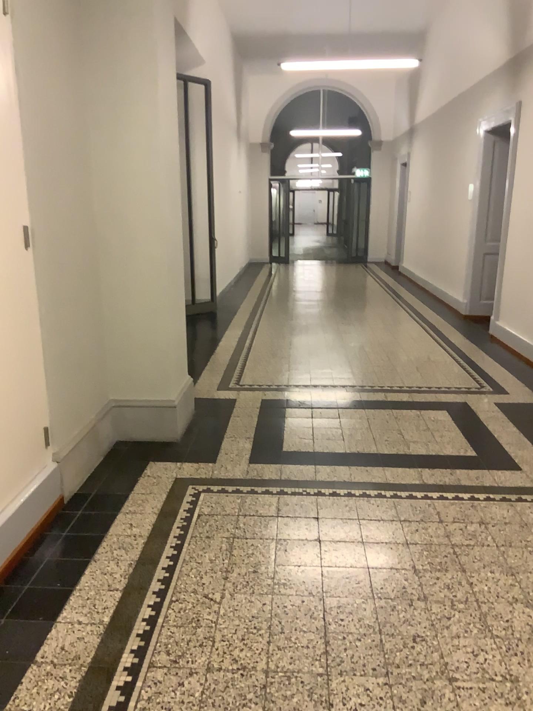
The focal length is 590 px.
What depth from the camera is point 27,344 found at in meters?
2.74

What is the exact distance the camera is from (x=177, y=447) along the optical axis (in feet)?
12.4

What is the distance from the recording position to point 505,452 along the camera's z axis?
368cm

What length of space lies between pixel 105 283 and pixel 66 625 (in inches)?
82.7

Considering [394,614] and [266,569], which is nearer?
[394,614]

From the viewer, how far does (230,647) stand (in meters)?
2.07

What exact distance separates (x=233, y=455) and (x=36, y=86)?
2.26 meters

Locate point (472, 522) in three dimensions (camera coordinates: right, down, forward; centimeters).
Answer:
(102, 86, 289)

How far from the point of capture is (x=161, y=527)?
283 cm

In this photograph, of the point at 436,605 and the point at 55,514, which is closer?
the point at 436,605

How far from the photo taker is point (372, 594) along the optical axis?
235 cm

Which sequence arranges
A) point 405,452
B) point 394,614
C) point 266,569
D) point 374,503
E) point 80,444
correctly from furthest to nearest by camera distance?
point 405,452
point 80,444
point 374,503
point 266,569
point 394,614

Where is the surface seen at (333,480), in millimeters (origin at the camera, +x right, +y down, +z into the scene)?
(382, 749, 3320)

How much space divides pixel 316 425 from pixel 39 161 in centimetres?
244

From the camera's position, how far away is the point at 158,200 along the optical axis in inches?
139

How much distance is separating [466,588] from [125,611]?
1.36 meters

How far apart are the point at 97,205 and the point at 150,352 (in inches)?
37.9

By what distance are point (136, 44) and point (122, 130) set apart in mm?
474

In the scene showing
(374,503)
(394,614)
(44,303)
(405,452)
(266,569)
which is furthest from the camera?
(405,452)

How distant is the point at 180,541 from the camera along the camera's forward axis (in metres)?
2.71

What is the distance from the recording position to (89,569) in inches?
98.3

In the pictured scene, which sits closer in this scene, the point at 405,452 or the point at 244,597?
the point at 244,597

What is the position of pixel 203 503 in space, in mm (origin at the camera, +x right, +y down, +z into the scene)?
(-327, 808, 3066)
